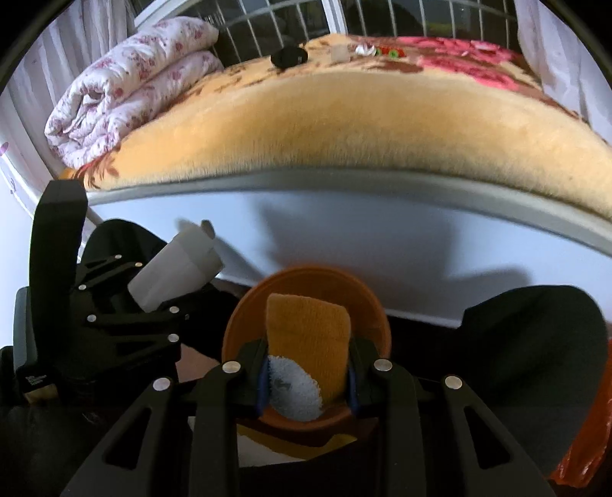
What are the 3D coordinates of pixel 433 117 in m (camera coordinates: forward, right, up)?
(0.119, 0.084, 0.100)

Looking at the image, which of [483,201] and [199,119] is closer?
[483,201]

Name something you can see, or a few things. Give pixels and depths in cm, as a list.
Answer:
- yellow sock (306, 344): 8.7 cm

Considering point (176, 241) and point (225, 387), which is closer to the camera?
point (225, 387)

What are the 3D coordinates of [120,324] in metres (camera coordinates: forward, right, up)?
(0.107, -0.115, -0.037)

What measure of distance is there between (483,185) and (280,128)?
0.166 m

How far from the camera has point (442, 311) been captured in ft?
1.312

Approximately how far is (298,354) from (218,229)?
1.185ft

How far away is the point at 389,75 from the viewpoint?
15.8 cm

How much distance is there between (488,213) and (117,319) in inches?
11.77

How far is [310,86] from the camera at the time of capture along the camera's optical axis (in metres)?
0.159

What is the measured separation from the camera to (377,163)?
0.156m

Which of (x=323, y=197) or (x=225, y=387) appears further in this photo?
(x=323, y=197)

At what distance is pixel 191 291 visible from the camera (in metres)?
0.163

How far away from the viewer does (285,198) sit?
272 millimetres

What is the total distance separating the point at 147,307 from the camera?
142 millimetres

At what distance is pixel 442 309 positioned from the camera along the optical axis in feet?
1.282

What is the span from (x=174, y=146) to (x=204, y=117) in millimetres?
48
